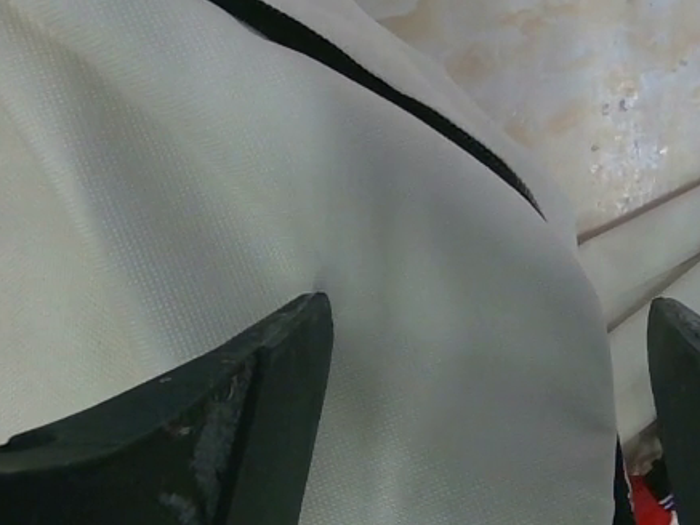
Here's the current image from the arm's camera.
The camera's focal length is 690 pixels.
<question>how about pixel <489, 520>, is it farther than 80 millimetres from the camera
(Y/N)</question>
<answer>Y</answer>
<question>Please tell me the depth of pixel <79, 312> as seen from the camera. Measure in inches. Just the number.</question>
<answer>7.5</answer>
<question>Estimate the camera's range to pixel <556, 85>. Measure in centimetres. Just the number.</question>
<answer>24.5</answer>
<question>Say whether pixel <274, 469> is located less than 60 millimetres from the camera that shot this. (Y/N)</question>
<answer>N</answer>
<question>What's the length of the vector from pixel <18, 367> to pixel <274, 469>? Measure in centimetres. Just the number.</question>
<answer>10.9</answer>
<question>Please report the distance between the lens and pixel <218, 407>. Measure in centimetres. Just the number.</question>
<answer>9.6</answer>
